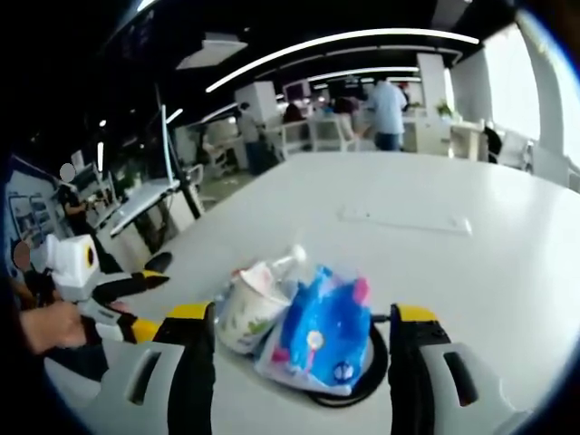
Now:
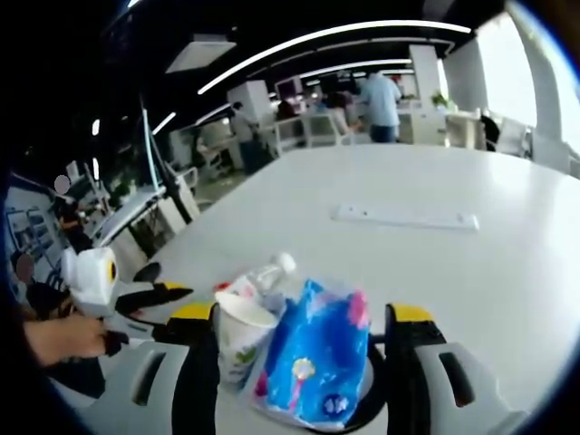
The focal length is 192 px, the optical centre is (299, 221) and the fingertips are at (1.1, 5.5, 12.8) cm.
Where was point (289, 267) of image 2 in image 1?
[301, 257]
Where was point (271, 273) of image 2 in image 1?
[285, 262]
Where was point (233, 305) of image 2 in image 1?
[252, 281]
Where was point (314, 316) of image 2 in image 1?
[324, 297]
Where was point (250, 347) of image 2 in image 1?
[263, 319]
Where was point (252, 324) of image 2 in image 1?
[268, 298]
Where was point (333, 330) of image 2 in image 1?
[341, 309]
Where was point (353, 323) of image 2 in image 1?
[358, 303]
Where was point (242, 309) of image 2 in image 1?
[260, 286]
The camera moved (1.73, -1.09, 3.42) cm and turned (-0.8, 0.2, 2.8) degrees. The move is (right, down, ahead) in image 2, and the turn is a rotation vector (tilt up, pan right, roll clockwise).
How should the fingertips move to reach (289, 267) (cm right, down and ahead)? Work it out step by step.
In image 1: (301, 257)
Lens distortion: small
Without the rotation = (301, 257) rotated by (0.8, -0.2, -2.8) degrees = (302, 254)
Disparity in x = 302 − 289 = 13 px
Pixels from centre = 302 − 299 = 3 px
Depth = (focal length × move right − pixels from centre × move ahead) ÷ disparity = (192 × 1.73 − 3 × 3.42) ÷ 13 = (332.16 − 10.26) ÷ 13 = 321.9 ÷ 13 = 24.8 cm
Right of the camera ≈ -1.3 cm
Down from the camera ≈ 6.1 cm
From the fingertips = (right, down, depth) − fingertips = (-1.3, 6.1, 24.8) − (1.1, 5.5, 12.8) = (-2.4, 0.6, 12.0) cm
If I closed now, would that point be between the fingertips? no
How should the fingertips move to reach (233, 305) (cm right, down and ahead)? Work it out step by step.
In image 1: (252, 281)
Lens distortion: too large to triangulate
Estimated depth ≈ 15.4 cm
Right of the camera ≈ -6.0 cm
Down from the camera ≈ 7.7 cm
From the fingertips = (right, down, depth) − fingertips = (-6.0, 7.7, 15.4) − (1.1, 5.5, 12.8) = (-7.1, 2.2, 2.6) cm
If I closed now, would that point be between the fingertips? no
